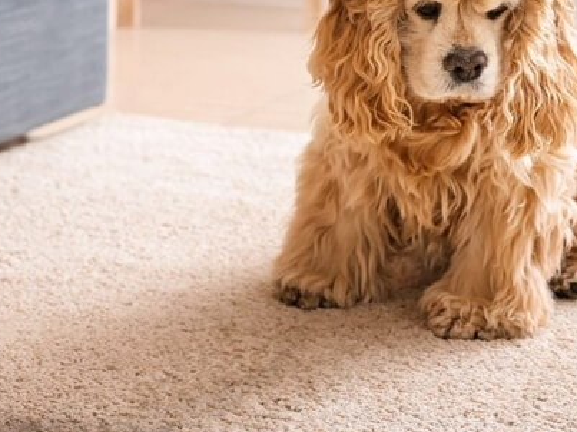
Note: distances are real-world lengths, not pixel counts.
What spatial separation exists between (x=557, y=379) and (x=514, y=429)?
0.58 feet

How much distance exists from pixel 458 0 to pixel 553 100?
7.9 inches

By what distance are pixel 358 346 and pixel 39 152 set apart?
1.13 meters

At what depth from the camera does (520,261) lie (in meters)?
1.83

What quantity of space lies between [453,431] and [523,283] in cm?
37

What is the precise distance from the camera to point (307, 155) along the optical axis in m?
1.94

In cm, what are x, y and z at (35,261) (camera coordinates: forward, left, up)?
(205, 40, -7)

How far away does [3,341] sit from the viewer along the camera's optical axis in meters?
1.73

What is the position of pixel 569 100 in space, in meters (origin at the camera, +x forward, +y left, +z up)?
(1.79, -0.37, 0.15)

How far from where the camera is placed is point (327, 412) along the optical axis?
156cm

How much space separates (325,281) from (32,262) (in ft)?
1.57

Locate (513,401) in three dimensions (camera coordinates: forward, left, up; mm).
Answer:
(1618, -272, -225)

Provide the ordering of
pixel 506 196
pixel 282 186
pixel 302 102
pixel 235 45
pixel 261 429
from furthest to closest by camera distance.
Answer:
1. pixel 235 45
2. pixel 302 102
3. pixel 282 186
4. pixel 506 196
5. pixel 261 429

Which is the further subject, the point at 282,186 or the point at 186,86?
the point at 186,86

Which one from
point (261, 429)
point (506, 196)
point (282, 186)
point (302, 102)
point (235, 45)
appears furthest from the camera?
point (235, 45)

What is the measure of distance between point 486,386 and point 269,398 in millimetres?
277

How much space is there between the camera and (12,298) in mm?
1888

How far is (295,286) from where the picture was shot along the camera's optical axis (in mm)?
1903

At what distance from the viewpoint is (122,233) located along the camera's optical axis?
2.20 meters

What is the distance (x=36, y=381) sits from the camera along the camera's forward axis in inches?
63.0

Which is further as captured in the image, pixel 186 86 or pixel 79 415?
pixel 186 86

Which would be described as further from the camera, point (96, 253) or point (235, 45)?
point (235, 45)

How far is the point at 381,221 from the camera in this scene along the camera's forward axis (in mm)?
1909
